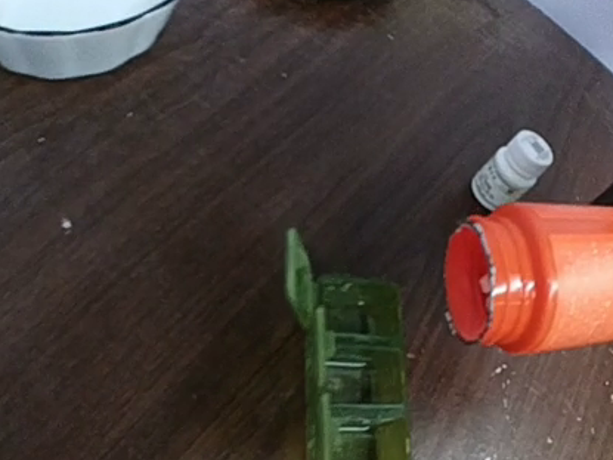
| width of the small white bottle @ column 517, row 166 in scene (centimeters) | 2.9 |
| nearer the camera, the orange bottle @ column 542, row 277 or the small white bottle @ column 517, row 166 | orange bottle |
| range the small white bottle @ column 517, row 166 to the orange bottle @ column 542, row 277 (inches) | 5.5 |
